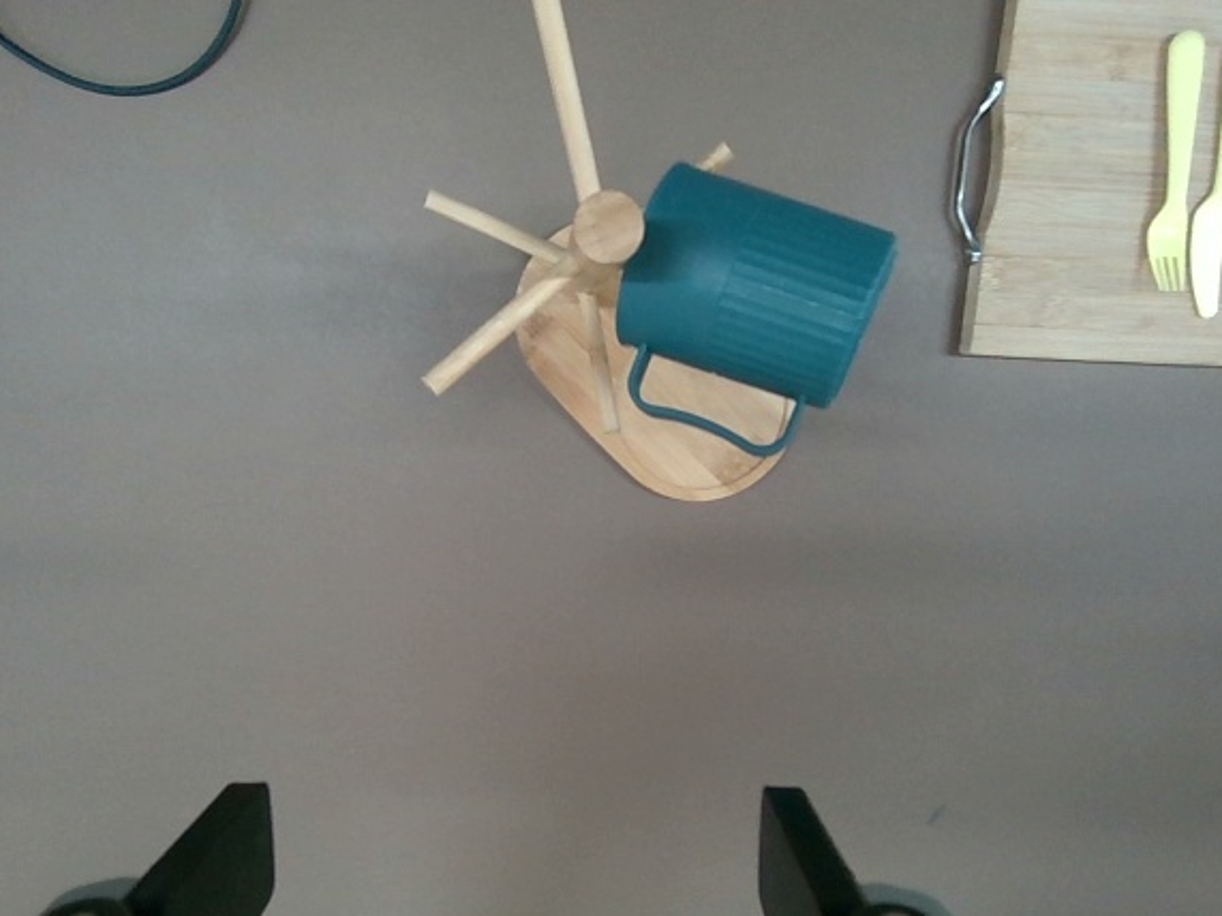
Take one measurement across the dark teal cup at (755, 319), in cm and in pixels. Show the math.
Physical size ≈ 9.7 cm
Opposite edges: (623, 272), (855, 355)
Size in the image = sqrt((855 - 623)^2 + (355 - 272)^2) = 246 px
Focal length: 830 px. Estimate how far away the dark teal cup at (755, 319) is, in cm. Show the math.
Depth = focal length * physical size / size in the image = 830 * 9.7 / 246 = 32.7 cm
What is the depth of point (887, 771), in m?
0.65
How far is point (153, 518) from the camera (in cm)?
58.9
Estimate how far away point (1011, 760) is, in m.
0.65
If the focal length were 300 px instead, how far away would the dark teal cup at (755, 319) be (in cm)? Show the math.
Depth = focal length * physical size / size in the image = 300 * 9.7 / 246 = 11.8 cm
